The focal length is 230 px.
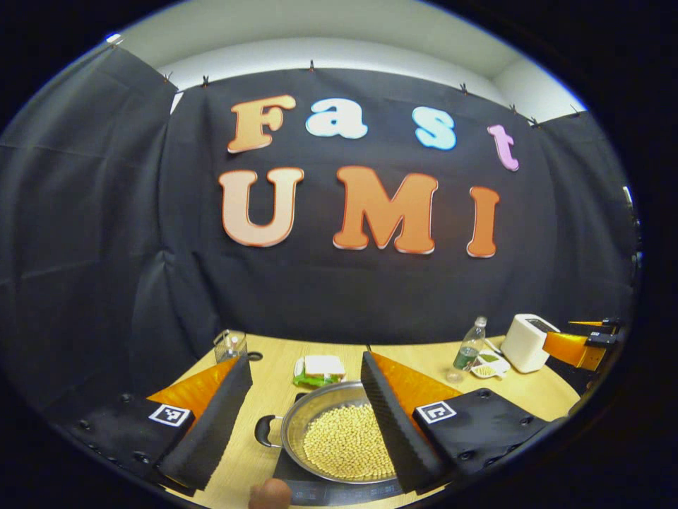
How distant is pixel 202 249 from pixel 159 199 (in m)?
0.300

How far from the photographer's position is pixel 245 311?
80.4cm

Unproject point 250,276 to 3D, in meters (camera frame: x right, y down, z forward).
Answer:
(-0.322, 0.094, 0.778)

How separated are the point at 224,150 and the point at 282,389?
921 mm

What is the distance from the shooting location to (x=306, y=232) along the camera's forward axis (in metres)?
0.746

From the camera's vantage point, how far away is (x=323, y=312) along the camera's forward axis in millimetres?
790

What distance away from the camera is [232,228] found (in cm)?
74.5

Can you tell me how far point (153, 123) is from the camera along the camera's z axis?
0.512 m

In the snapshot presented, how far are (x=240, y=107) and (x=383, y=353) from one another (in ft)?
3.854

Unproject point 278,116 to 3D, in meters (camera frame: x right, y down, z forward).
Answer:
(-0.194, -0.582, 0.667)

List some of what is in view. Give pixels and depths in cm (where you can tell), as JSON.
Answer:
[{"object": "small divided dish", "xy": [489, 369]}, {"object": "black cooktop", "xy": [334, 489]}, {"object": "sandwich", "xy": [318, 369], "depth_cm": 52.0}, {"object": "table", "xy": [271, 382], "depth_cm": 48.6}, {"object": "wire basket", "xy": [229, 346]}, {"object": "pot", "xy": [341, 440]}]

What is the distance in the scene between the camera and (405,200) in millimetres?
709

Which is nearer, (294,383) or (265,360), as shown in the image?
(294,383)

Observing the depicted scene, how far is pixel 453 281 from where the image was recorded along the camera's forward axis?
29.33 inches

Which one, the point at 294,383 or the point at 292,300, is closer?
the point at 294,383

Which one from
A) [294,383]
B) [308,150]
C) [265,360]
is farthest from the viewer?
[308,150]

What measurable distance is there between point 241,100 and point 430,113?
0.739m

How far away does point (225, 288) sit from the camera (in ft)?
2.587
